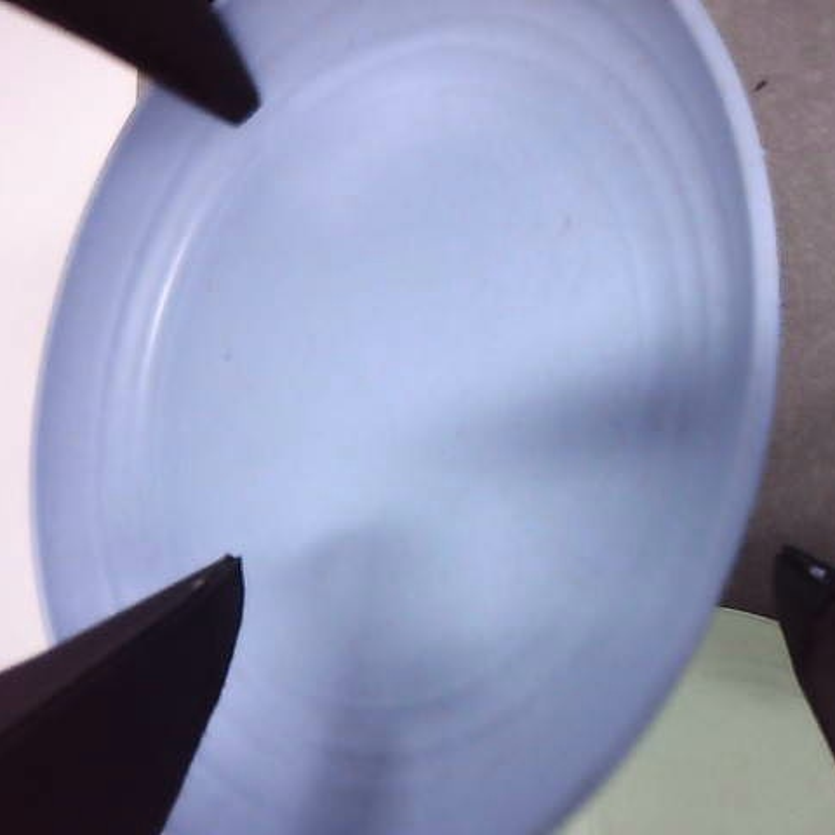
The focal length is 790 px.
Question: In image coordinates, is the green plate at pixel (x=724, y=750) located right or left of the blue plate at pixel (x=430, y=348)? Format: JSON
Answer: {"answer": "right"}

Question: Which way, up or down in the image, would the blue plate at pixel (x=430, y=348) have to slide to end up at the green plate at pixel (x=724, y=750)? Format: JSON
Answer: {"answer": "down"}

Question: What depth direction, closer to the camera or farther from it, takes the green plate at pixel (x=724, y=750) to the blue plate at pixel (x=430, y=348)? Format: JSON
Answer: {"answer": "closer"}

